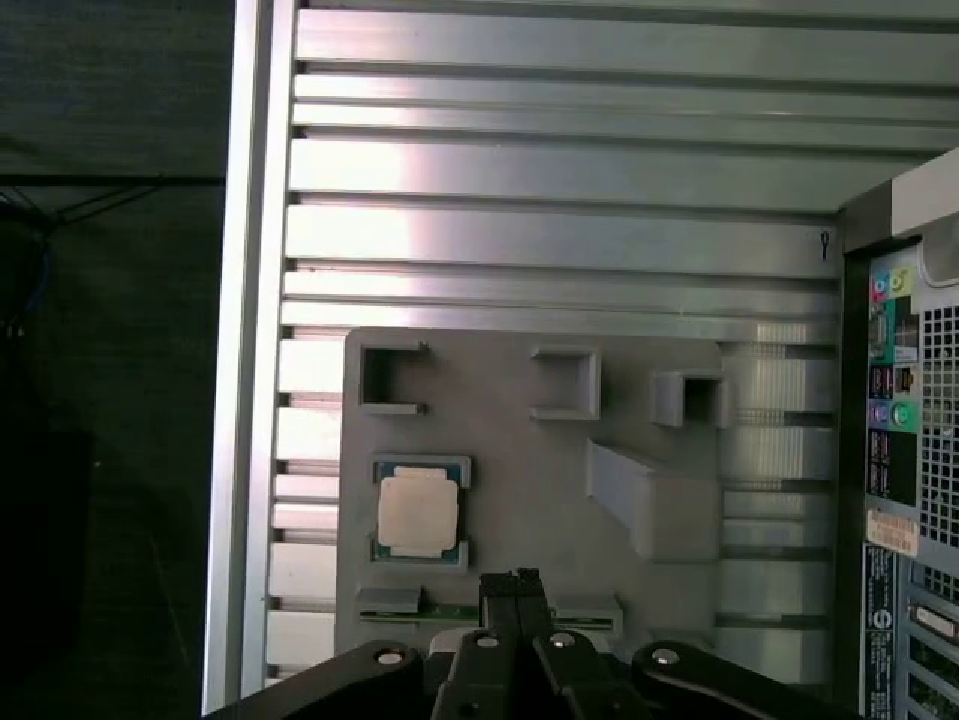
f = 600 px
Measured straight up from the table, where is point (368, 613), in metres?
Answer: Its height is 0.026 metres.
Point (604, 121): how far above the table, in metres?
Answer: It's 0.000 metres up.
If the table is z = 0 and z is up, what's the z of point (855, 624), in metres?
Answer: It's 0.018 metres up.
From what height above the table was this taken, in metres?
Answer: It's 0.350 metres up.
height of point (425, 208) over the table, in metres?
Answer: Its height is 0.000 metres.
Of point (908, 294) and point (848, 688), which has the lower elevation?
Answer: Point (848, 688) is lower.
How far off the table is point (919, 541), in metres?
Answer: It's 0.062 metres up.
